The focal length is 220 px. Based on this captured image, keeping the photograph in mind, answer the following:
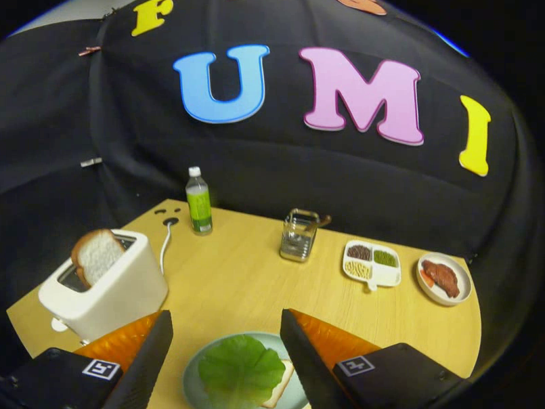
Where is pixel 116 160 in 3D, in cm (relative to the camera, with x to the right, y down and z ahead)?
(-63.7, -23.9, 74.9)

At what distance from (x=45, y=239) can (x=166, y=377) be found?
2.605 feet

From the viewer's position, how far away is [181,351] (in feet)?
0.890

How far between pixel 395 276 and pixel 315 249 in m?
0.230

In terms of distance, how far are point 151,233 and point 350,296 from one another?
0.584 meters

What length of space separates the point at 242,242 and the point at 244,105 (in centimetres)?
45.6

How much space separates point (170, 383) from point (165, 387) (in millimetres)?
12

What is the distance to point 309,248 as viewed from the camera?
51.5 cm

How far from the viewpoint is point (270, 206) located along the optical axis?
0.739 metres

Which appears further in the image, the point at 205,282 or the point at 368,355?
the point at 205,282

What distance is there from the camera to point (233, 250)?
1.820 feet

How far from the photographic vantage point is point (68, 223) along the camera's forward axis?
2.025 feet

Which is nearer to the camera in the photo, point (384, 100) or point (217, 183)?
point (384, 100)

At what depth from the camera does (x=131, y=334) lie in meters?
0.083

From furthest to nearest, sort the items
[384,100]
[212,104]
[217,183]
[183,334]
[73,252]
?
[217,183]
[212,104]
[384,100]
[183,334]
[73,252]

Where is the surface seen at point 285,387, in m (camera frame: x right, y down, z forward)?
(0.038, 0.295, 0.212)

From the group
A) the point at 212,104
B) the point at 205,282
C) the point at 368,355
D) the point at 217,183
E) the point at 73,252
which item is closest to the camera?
the point at 368,355

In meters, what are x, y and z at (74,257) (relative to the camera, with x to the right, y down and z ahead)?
(-0.260, 0.075, 0.200)

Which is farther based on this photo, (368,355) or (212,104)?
(212,104)

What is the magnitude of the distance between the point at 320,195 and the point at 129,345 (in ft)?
2.135

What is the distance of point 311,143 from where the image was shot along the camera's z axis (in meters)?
0.609

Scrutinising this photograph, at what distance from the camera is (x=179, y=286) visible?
419 mm

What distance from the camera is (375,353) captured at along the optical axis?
70mm
